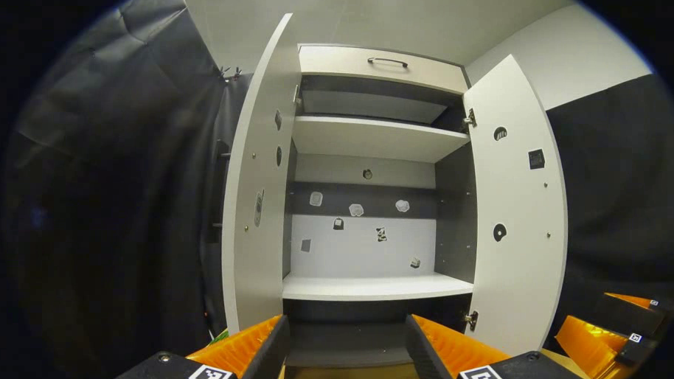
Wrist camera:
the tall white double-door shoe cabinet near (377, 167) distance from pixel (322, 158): 18.6 cm.
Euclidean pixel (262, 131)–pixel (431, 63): 57.0 cm.
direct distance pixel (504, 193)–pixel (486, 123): 19.4 cm.
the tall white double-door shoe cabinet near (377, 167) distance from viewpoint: 77.4 cm.
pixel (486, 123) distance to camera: 45.0 cm.
